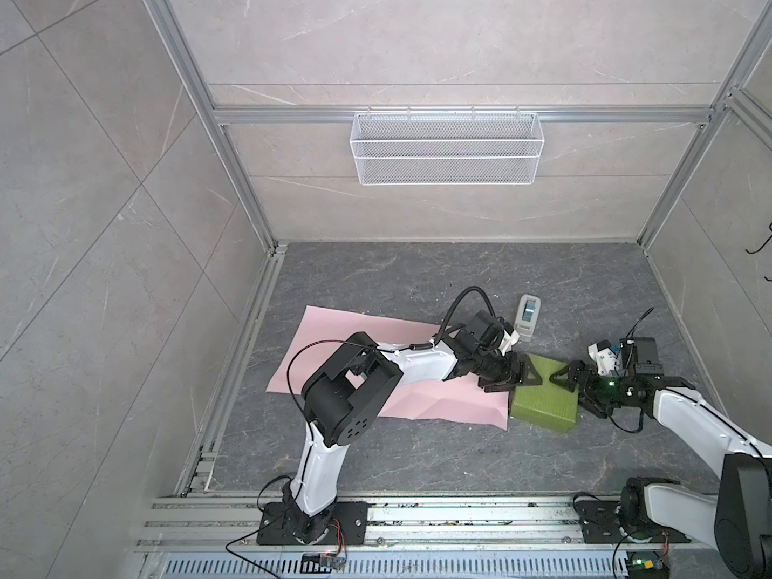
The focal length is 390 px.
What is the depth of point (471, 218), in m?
1.199
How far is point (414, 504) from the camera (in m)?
0.783
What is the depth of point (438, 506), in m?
0.777
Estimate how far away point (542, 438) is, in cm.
85.6
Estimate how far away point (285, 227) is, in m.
1.232
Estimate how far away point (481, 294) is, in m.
0.853
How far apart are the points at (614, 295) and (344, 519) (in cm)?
86.5
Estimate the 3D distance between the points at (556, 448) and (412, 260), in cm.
63.8
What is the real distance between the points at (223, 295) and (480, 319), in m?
0.688
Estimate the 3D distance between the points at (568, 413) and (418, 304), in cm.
47.2
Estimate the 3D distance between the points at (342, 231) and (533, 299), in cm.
62.4
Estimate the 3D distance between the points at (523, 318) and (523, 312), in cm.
1.5
